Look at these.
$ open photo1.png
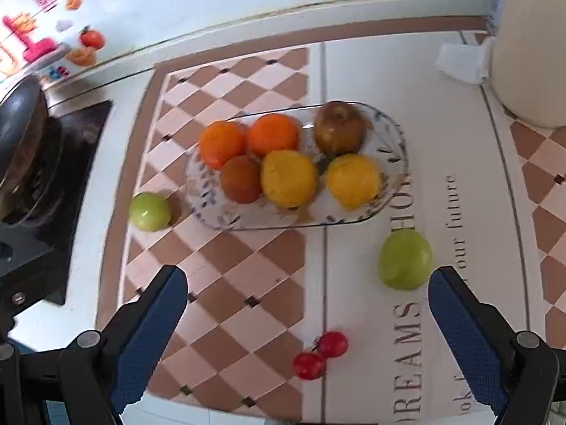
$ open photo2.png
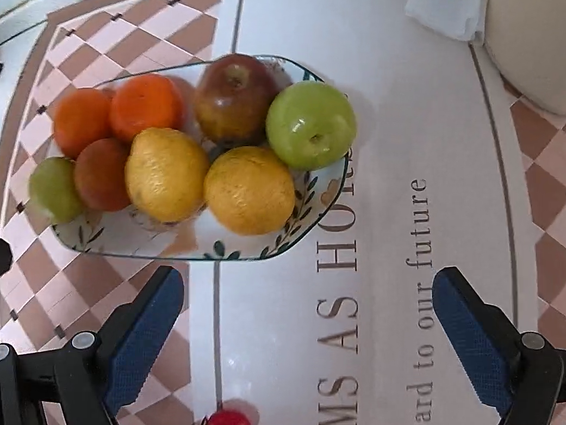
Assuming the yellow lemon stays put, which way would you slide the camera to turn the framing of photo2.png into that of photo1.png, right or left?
left

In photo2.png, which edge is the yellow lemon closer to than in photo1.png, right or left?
left

